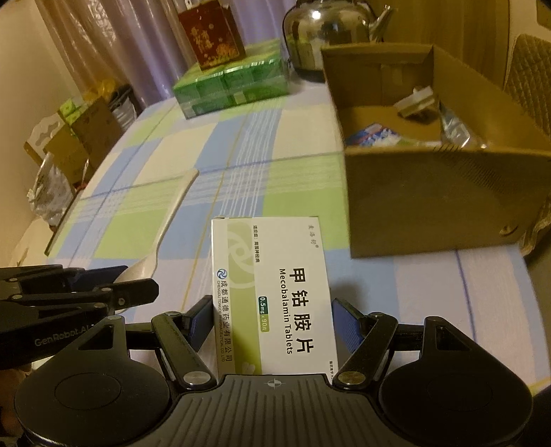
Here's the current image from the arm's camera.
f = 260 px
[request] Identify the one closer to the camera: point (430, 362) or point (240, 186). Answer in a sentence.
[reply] Depth-wise, of point (430, 362) and point (240, 186), the nearer is point (430, 362).
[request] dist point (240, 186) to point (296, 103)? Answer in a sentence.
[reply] The direct distance between point (240, 186) and point (296, 103) works out to 26 cm.
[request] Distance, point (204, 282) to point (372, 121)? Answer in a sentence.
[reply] Measured in 3D, the distance from point (204, 282) to point (372, 121) is 37 cm.
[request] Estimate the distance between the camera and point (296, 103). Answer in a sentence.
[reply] The image puts point (296, 103) at a depth of 51 cm.
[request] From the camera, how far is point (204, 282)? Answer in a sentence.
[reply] The camera sees point (204, 282) at a depth of 28 cm.
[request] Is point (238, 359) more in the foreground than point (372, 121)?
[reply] Yes.
